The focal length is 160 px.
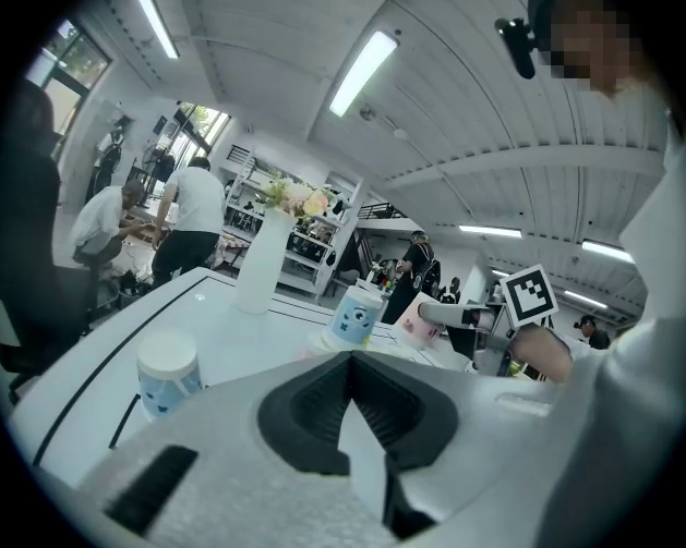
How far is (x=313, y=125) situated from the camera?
7.585 feet

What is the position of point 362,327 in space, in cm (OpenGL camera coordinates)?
(2.6, -7.2, -21.3)

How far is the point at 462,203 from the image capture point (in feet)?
8.62

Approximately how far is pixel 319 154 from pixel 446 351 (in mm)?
5043

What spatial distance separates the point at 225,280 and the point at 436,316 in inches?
20.56

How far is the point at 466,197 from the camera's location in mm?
2444

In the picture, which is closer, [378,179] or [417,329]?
[417,329]

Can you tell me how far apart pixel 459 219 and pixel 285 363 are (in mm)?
4364

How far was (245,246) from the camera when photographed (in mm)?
1753

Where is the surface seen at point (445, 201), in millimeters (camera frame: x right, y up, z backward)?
(2122, 1520, -2912)

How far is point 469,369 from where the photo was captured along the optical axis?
2.20 m

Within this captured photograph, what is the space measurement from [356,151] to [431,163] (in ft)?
4.67

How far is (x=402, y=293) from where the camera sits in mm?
1688

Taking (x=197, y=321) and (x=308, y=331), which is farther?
(x=308, y=331)

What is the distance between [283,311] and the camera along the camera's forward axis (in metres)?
0.43

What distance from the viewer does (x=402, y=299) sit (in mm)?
1677

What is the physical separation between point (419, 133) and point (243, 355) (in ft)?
8.97

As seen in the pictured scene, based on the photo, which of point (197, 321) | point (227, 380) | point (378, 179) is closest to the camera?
point (227, 380)

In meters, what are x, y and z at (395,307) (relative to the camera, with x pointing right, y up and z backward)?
(0.566, -0.368, -1.717)

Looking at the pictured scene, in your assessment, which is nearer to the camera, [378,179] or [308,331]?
[308,331]

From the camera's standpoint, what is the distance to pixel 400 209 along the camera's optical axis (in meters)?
3.74

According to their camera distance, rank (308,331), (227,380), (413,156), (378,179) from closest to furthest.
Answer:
(227,380), (308,331), (413,156), (378,179)

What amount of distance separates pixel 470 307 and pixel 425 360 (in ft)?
1.32
